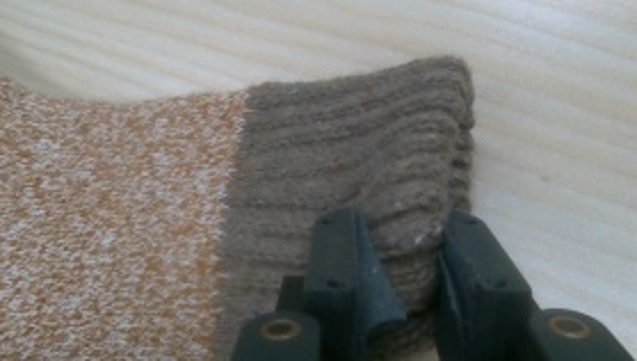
depth to the spot at (407, 300) (centimetres): 9.1
lens-to-spot at (421, 99) distance (centimetres): 11.8
viewer distance to the spot at (421, 177) (centimetres): 9.9
